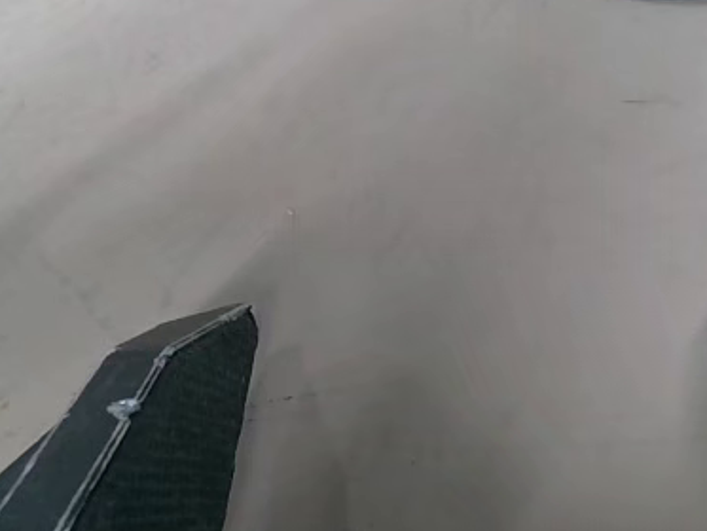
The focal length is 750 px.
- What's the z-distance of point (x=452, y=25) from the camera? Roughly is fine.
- Its depth is about 0.16 metres.
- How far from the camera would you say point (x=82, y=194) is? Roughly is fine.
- 0.14 metres.
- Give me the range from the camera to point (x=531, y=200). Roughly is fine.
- Its depth is about 0.12 metres.
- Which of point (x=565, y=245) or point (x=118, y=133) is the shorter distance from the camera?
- It's point (x=565, y=245).
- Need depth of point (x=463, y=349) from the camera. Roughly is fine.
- The depth is 0.11 metres.
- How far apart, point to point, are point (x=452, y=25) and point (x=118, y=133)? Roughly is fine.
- Just about 0.07 metres.
